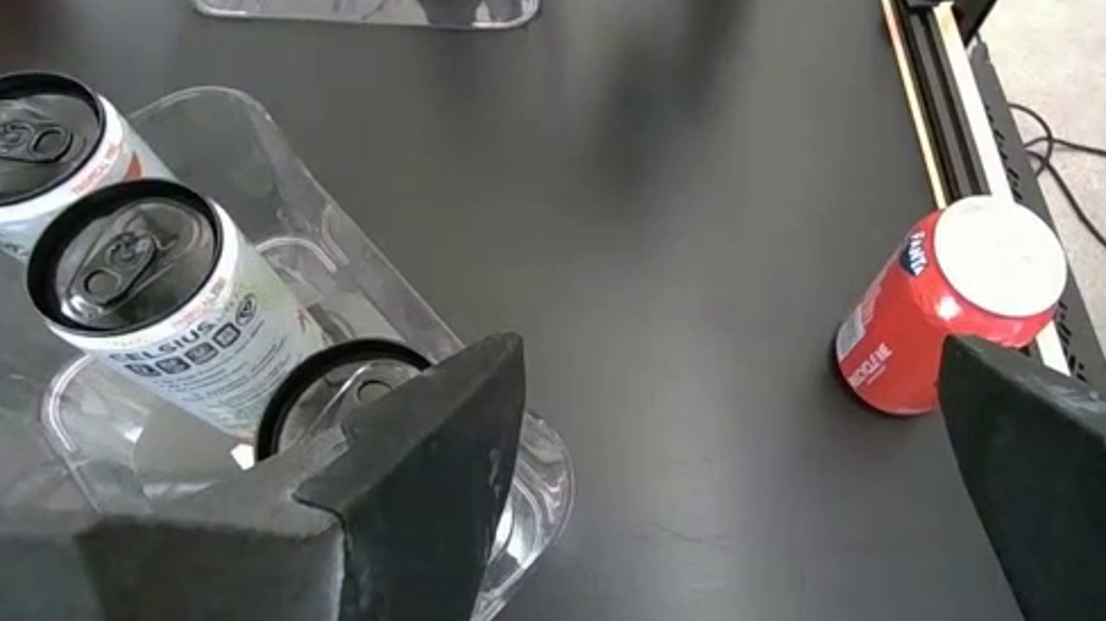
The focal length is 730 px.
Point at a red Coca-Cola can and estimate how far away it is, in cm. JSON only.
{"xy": [975, 273], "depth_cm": 28.5}
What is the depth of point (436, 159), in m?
0.437
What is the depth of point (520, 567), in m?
0.326
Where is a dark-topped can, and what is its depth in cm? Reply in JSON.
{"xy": [155, 286], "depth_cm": 22.0}
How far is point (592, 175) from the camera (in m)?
0.442
